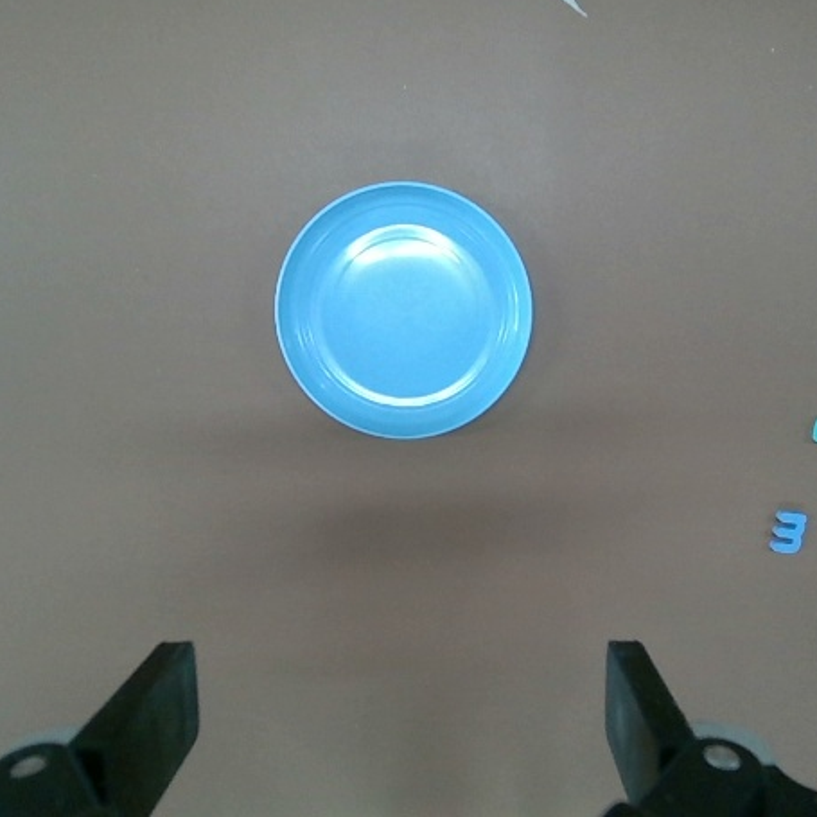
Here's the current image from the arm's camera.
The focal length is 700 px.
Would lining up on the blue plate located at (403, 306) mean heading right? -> no
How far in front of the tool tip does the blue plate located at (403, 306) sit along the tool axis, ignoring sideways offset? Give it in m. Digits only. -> 0.399
